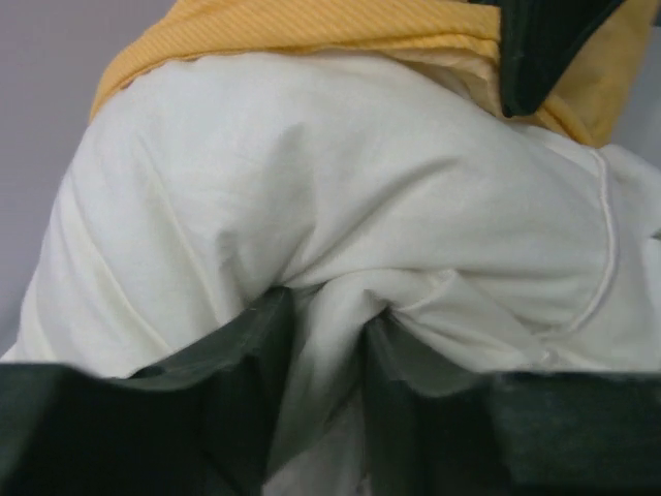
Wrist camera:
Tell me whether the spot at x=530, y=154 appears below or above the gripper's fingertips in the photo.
above

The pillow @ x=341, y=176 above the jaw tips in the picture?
yes

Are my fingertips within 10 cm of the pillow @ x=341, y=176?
yes

